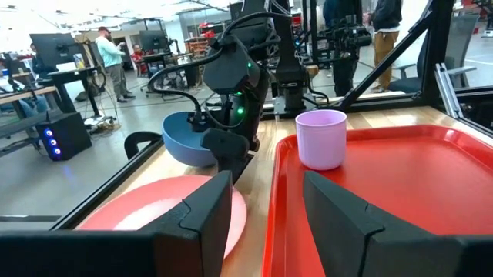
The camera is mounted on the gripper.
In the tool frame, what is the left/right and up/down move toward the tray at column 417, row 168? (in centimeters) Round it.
Go 27 cm right and 13 cm down.
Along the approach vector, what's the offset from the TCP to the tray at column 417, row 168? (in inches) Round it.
Approx. 11 in.
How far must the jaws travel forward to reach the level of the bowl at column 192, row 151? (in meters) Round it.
The bowl at column 192, row 151 is 0.34 m ahead.
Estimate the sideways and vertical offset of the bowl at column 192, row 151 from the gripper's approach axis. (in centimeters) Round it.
The gripper should go 12 cm left and 12 cm down.
